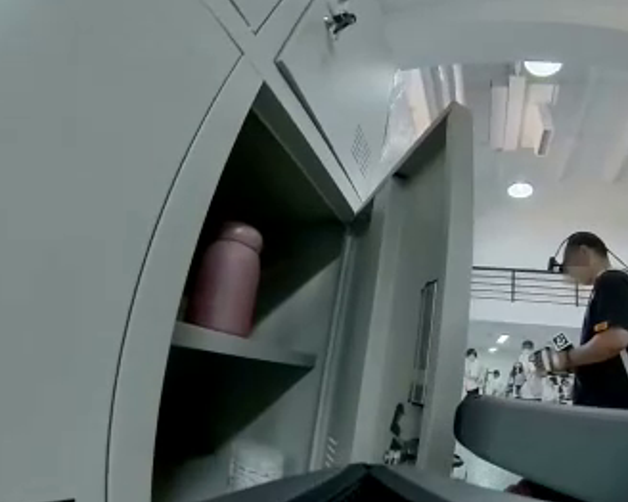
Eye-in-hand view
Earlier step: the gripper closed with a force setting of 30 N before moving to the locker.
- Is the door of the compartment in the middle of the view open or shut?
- It's open.
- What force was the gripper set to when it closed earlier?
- 30 N
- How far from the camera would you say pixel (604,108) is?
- 311.0 cm
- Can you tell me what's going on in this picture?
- A wide-angle view looks into a grey metal locker with items on its shelves, while a person in a dark top stands off to the right in a large, bright room.
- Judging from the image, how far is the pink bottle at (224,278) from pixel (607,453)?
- 34.5 cm
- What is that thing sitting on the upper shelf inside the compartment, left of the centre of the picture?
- It's a pink bottle with a rounded lid.
